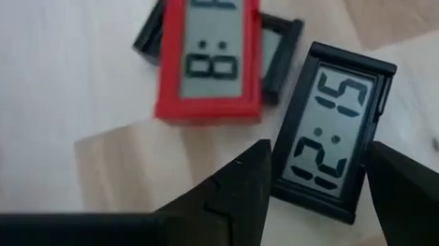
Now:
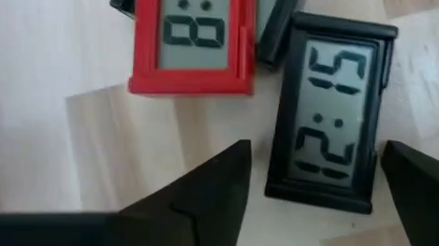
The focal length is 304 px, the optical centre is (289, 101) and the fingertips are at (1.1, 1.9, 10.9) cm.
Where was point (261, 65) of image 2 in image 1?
[267, 96]
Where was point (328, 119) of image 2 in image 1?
[327, 134]
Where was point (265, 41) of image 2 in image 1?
[270, 77]
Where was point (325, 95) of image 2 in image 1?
[327, 114]
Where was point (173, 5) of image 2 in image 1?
[194, 45]
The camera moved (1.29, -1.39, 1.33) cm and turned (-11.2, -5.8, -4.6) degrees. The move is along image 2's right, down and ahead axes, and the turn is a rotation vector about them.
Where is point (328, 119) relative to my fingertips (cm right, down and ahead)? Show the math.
In image 1: (327, 134)
Lens distortion: small
Without the rotation = (327, 134) rotated by (11.2, 5.8, 4.6) degrees = (358, 79)
Parallax in y = 79 - 119 = -40 px
Pixels from centre = 79 - 101 = -22 px
Depth = (focal length * move down - pixels from centre * move ahead) / parallax = (304 * (-1.39) - (-22) * 1.33) / (-40) = (-422.56 - (-29.26)) / (-40) = -393.3 / (-40) = 9.8 cm
Right of the camera = (x - centre x) * depth / focal length = (328 - 289) * 9.8 / 304 = 1.3 cm
Down from the camera = (y - centre y) * depth / focal length = (119 - 101) * 9.8 / 304 = 0.6 cm
Offset = (right, down, depth) - fingertips = (1.3, 0.6, 9.8) - (1.1, 1.9, 10.9) = (0.2, -1.3, -1.1) cm
Would the fingertips close on that exact spot? maybe
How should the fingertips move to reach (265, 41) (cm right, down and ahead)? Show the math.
In image 1: (270, 77)
Lens distortion: small
Without the rotation = (270, 77) rotated by (11.2, 5.8, 4.6) degrees = (305, 15)
Parallax in x = 305 - 265 = 40 px
Pixels from centre = 305 - 289 = 16 px
Depth = (focal length * move right - pixels from centre * move ahead) / parallax = (304 * 1.29 - 16 * 1.33) / 40 = (392.16 - 21.28) / 40 = 370.88 / 40 = 9.3 cm
Right of the camera = (x - centre x) * depth / focal length = (265 - 289) * 9.3 / 304 = -0.7 cm
Down from the camera = (y - centre y) * depth / focal length = (41 - 101) * 9.3 / 304 = -1.8 cm
Offset = (right, down, depth) - fingertips = (-0.7, -1.8, 9.3) - (1.1, 1.9, 10.9) = (-1.8, -3.7, -1.6) cm
Would the fingertips close on that exact spot? no
